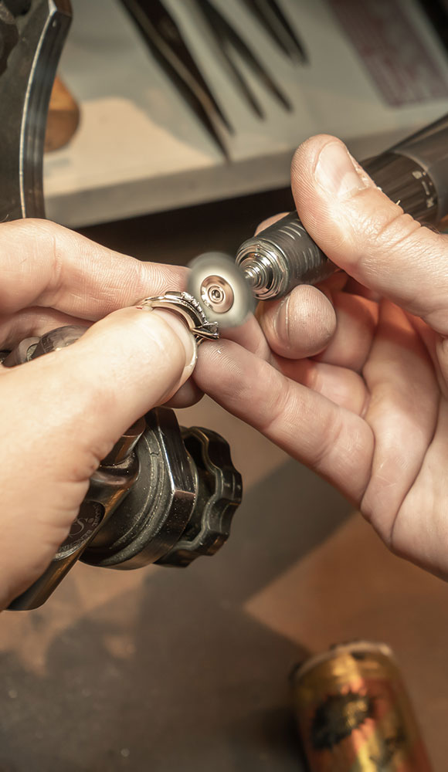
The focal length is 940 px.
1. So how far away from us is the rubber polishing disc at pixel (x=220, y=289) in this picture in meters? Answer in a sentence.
The distance from the camera to the rubber polishing disc at pixel (x=220, y=289) is 0.236 m.
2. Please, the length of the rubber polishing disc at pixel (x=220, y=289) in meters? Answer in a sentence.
A ruler laid along the rubber polishing disc at pixel (x=220, y=289) would read about 0.020 m.
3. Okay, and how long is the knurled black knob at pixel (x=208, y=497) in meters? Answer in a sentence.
The length of the knurled black knob at pixel (x=208, y=497) is about 0.037 m.
